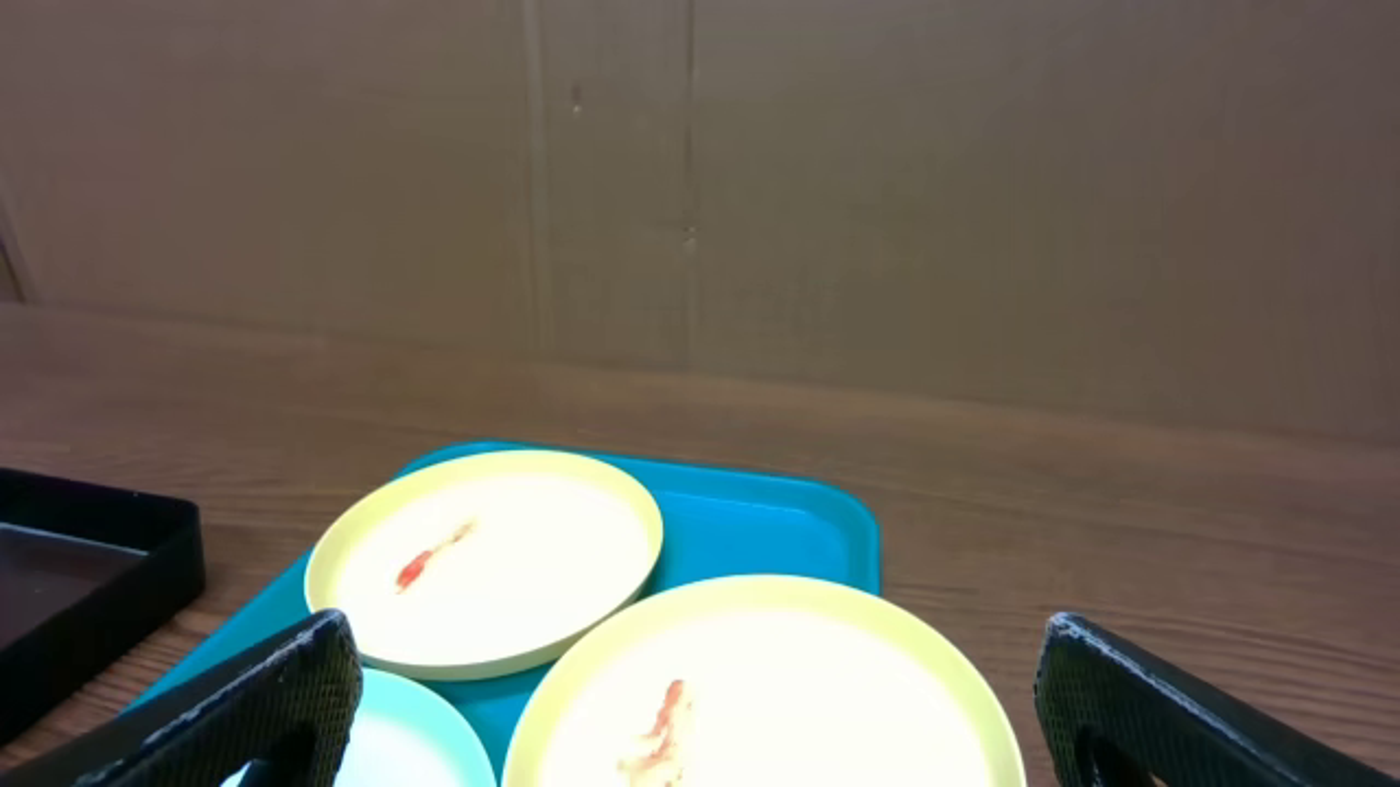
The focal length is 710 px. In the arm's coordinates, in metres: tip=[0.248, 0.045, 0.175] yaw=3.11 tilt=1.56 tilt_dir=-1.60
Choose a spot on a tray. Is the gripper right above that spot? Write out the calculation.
Tray: pixel (777, 525)
Spot straight below the gripper: below the picture
Gap right in the picture: about 0.049 m
Gap up in the picture: about 0.284 m
Picture right, in the arm's axes = (cos(yaw), sin(yaw)) = (cos(3.11), sin(3.11)) = (-1.000, 0.032)
Picture up, in the arm's axes = (-sin(yaw), cos(yaw)) = (-0.032, -1.000)
Move = gap right * picture right + gap up * picture up = 0.049 * (-1.000, 0.032) + 0.284 * (-0.032, -1.000) = (-0.058, -0.282) m
Target = tip + move = (0.248, 0.045) + (-0.058, -0.282) = (0.190, -0.237) m
Length of the move = sqrt((-0.058)^2 + (-0.282)^2) = 0.288 m
Lined up (within 0.02 m)? 0.288 >= 0.02, so no
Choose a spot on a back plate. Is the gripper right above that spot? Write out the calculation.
Back plate: pixel (486, 556)
Spot straight below the gripper: below the picture
Gap right in the picture: about -0.118 m
Gap up in the picture: about 0.249 m
Picture right, in the arm's axes = (cos(yaw), sin(yaw)) = (cos(3.11), sin(3.11)) = (-1.000, 0.032)
Picture up, in the arm's axes = (-sin(yaw), cos(yaw)) = (-0.032, -1.000)
Move = gap right * picture right + gap up * picture up = -0.118 * (-1.000, 0.032) + 0.249 * (-0.032, -1.000) = (0.110, -0.253) m
Target = tip + move = (0.248, 0.045) + (0.110, -0.253) = (0.358, -0.208) m
Length of the move = sqrt(0.110^2 + (-0.253)^2) = 0.276 m
Lined up (within 0.02 m)? 0.276 >= 0.02, so no
